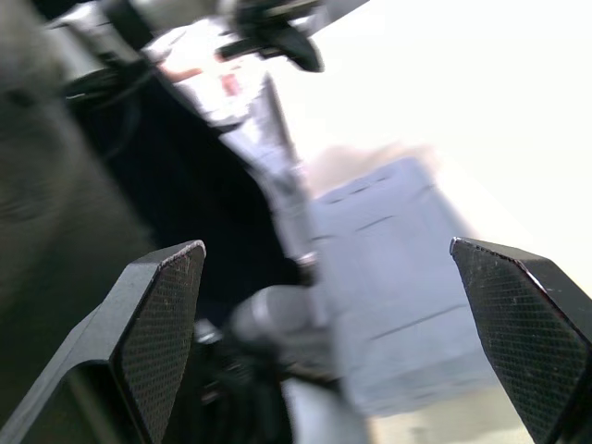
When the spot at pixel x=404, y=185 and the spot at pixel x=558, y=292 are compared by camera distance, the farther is the spot at pixel x=404, y=185.
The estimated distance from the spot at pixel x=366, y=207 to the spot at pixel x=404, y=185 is 3.8 centimetres.
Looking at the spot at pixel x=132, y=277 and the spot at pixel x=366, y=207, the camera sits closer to the spot at pixel x=132, y=277.
